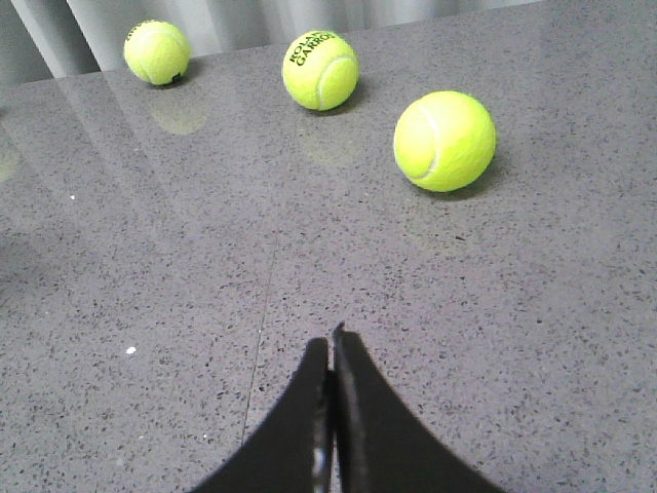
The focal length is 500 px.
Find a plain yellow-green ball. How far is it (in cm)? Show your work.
Pixel: (446, 130)
Opposite edges: (394, 141), (495, 141)
Apparent span = 495 - 394 = 101 px
Physical span ~ 6.5 cm
Depth = focal length * physical span / apparent span = 500 * 6.5 / 101 = 32.2 cm
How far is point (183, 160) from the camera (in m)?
0.448
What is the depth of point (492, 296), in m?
0.288
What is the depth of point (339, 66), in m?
0.434
